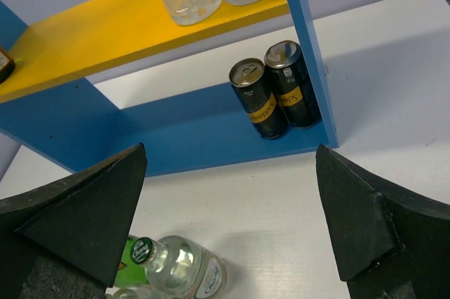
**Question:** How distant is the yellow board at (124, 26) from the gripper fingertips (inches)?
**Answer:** It's 12.5 inches.

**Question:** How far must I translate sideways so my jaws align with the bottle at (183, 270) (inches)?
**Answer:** 2.3 inches to the left, approximately.

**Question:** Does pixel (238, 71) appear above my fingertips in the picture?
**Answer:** Yes.

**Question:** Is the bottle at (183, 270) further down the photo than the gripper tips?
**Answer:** Yes.

